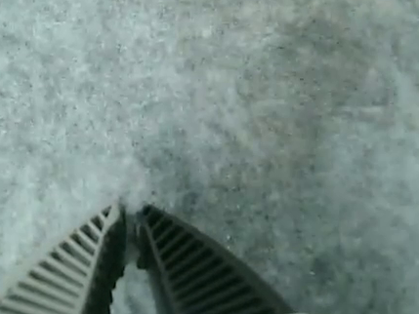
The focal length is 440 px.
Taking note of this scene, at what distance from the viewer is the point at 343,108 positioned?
147mm

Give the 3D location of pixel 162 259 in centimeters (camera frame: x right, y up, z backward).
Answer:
(-1.1, -2.4, -10.5)

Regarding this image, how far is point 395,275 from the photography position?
0.14m

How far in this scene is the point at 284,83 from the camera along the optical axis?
0.487ft

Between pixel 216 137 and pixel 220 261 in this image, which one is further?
pixel 216 137

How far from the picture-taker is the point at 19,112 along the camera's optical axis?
0.484ft

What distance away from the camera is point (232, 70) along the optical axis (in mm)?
149

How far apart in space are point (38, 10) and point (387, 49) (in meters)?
0.12

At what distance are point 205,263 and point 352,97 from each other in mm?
79

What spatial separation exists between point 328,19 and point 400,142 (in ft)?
0.15

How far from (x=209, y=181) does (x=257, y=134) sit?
2.2cm

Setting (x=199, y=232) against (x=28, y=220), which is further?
(x=28, y=220)

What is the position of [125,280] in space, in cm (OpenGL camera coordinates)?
(-2.6, -3.9, -13.9)

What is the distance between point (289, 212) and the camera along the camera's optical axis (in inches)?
5.58

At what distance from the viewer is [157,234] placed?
0.12m

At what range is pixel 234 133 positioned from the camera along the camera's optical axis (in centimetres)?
14.6

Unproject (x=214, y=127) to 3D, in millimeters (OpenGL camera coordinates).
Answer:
(2, 10, -147)

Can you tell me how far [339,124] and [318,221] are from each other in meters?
0.03

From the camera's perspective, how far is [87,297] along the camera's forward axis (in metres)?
0.09

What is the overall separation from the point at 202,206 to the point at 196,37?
2.29 inches

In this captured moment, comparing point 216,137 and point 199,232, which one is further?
point 216,137
